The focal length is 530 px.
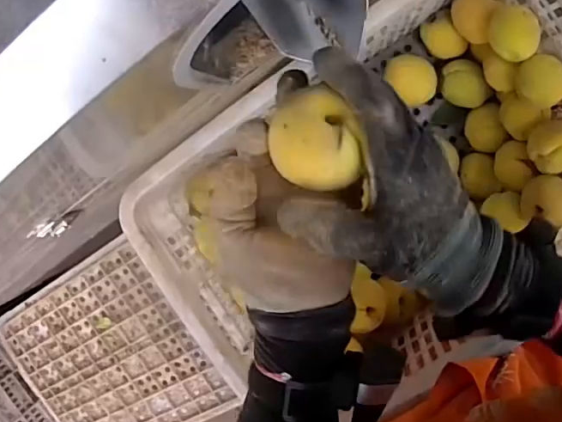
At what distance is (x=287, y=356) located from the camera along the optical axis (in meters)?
0.344

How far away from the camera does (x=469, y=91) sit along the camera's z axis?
663 millimetres

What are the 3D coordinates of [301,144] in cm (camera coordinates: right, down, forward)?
(1.2, -3.8, 30.3)

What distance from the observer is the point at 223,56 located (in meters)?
0.421

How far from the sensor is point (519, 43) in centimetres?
54.3

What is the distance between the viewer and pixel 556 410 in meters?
0.314

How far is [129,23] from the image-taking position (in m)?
0.219

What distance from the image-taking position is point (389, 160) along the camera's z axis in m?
0.284

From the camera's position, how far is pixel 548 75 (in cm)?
54.8

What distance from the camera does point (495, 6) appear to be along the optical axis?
55.8cm
